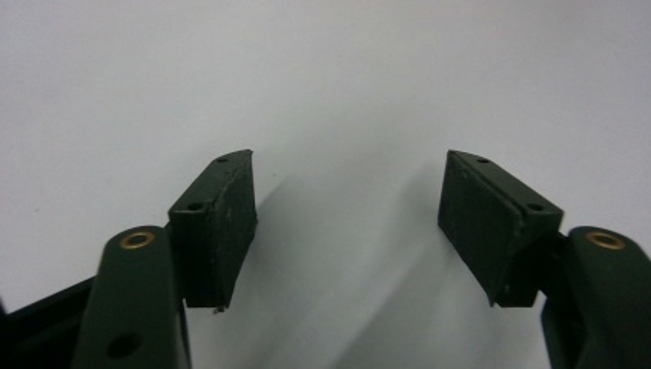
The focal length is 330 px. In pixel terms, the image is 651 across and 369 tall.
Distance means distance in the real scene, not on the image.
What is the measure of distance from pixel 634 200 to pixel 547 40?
0.239 feet

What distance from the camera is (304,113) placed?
0.406ft

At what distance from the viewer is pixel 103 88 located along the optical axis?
129 mm

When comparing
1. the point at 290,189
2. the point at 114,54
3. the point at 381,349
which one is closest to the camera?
the point at 381,349

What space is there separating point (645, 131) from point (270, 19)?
0.501 feet

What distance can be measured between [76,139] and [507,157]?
0.508 feet

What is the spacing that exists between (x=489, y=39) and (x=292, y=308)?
0.436 feet

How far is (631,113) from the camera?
0.411 feet

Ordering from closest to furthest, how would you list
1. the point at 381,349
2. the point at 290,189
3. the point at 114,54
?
the point at 381,349, the point at 290,189, the point at 114,54

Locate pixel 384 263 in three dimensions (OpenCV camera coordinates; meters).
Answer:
(0.018, 0.024, 0.100)

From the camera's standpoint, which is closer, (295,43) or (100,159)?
(100,159)

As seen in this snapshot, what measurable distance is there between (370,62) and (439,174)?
0.054 m

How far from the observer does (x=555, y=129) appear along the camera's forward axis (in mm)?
122

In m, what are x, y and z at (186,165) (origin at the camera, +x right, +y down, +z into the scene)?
(-0.048, -0.006, 0.116)

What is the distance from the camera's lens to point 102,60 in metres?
0.134

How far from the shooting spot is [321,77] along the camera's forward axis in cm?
13.0

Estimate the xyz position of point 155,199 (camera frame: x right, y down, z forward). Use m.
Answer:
(-0.056, 0.005, 0.110)

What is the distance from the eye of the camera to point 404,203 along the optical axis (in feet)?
0.355

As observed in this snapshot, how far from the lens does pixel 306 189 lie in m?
0.111

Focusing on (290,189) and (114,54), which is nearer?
(290,189)

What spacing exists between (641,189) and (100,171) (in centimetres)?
18.7

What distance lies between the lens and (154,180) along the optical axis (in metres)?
0.114

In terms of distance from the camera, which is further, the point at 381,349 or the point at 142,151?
the point at 142,151
